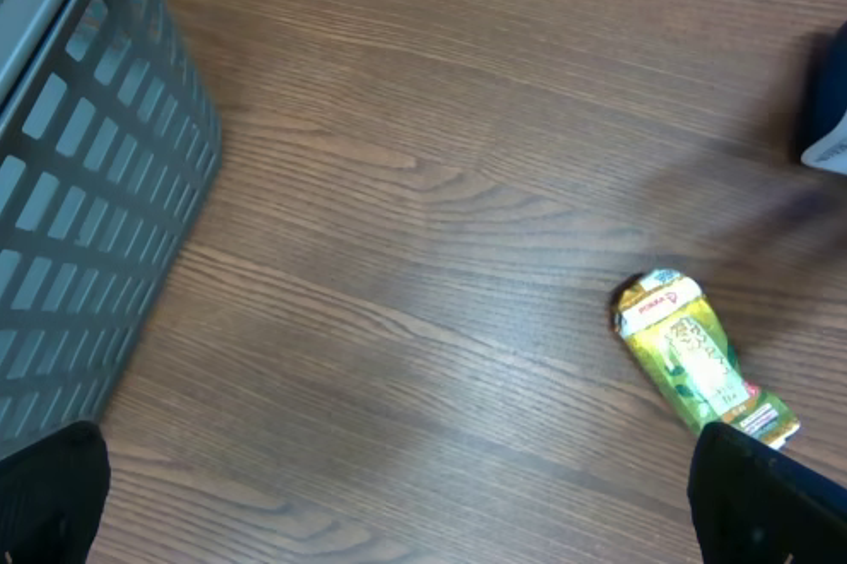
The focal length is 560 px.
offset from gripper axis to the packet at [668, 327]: right 19.8 centimeters / down 14.3 centimeters
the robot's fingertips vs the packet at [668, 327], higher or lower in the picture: lower
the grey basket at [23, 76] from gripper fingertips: 18.6 centimeters
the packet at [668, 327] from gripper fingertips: 35.5 centimeters
